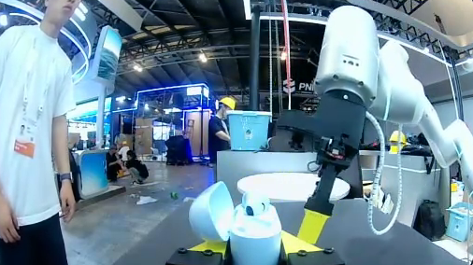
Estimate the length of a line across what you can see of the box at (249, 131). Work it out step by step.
Physical size ≈ 30.2 cm
Endpoints: (230, 131), (267, 131)
Apparent size = 267 − 230 = 37 px
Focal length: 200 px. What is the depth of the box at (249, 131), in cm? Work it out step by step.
Distance = focal length × physical size / apparent size = 200 × 30.2 / 37 = 163.2 cm
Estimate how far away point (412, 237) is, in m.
0.33
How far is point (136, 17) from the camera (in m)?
2.63
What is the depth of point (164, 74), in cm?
578.4
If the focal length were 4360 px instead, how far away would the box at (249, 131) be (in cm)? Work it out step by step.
Distance = focal length × physical size / apparent size = 4360 × 30.2 / 37 = 3558.7 cm
